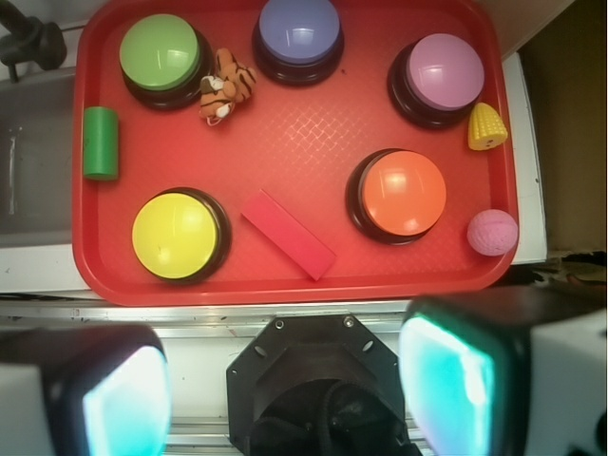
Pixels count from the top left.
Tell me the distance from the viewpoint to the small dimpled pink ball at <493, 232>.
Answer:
0.260 m
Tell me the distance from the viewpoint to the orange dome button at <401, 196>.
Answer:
0.261 m
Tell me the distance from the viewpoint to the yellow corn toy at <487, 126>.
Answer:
0.275 m
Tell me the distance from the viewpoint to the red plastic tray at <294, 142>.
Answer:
0.297 m
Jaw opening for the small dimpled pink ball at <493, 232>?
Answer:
0.042 m
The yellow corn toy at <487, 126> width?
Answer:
0.032 m
